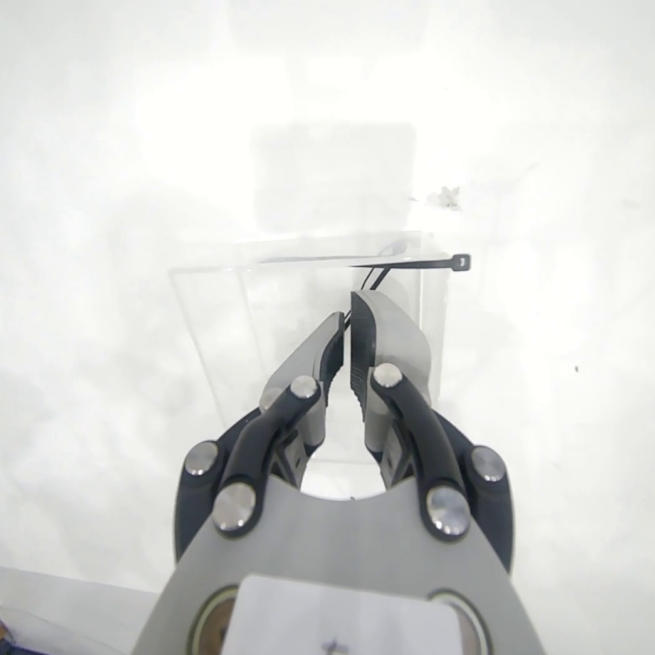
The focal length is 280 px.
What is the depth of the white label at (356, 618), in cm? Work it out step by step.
Physical size: about 3.5 cm
Edge pixels: (231, 618), (457, 618)
Size in the image = 457 - 231 = 226 px
Depth = focal length * physical size / size in the image = 280 * 3.5 / 226 = 4.3 cm
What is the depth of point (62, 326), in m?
0.17
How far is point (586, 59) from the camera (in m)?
0.09
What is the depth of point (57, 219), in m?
0.14
